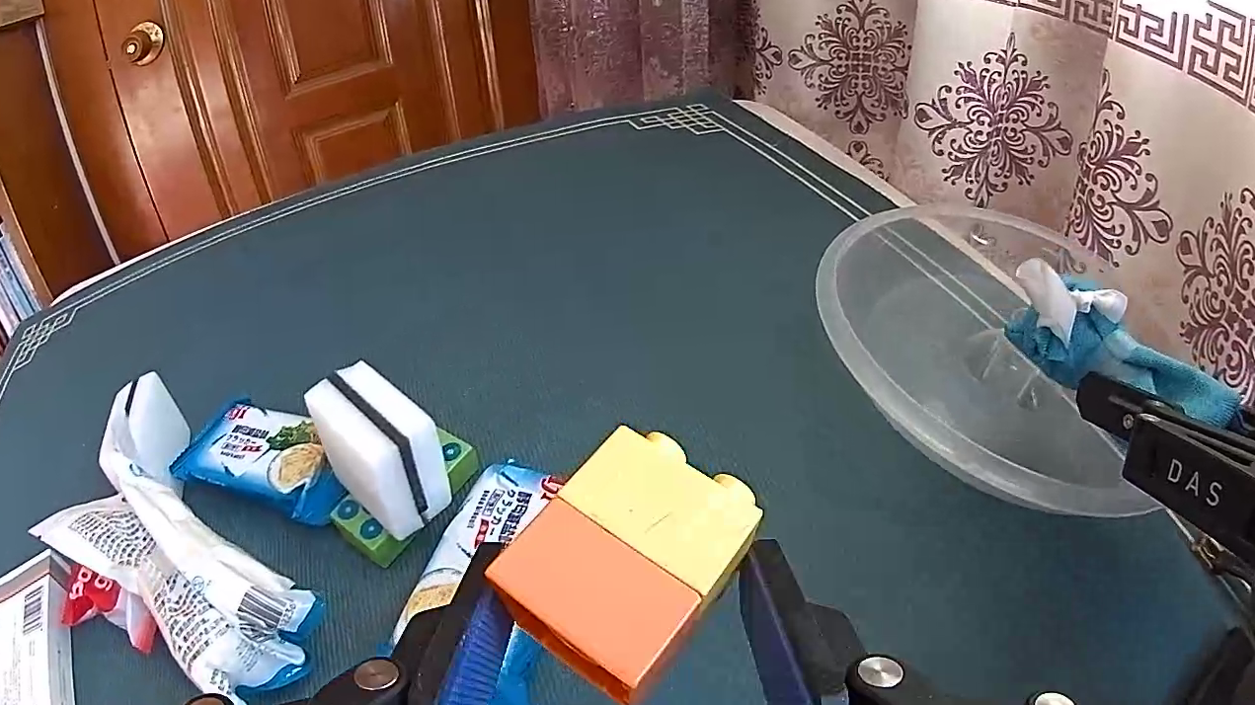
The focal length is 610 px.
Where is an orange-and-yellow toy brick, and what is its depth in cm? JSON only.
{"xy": [642, 539], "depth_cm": 9.9}
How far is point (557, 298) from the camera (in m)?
0.331
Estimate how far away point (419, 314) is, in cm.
32.9
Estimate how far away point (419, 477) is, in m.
0.199
